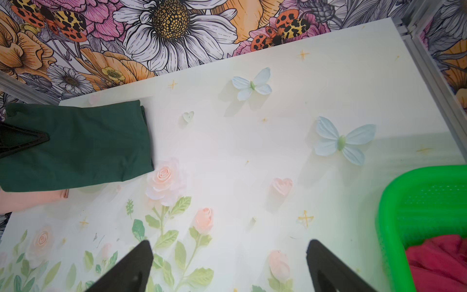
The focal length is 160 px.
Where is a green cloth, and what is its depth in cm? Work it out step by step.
Location: (98, 150)
Endpoints: (75, 107), (77, 187)
Span in pixels = sqrt((77 - 75)^2 + (187 - 107)^2) = 80 px
True span: about 21.9 cm
Distance = focal length * true span / span in pixels = 160 * 21.9 / 80 = 43.8 cm
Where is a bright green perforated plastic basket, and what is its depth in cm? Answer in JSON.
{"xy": [422, 211], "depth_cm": 24.9}
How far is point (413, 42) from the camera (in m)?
0.370
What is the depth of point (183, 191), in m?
0.376
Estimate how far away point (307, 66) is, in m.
0.408
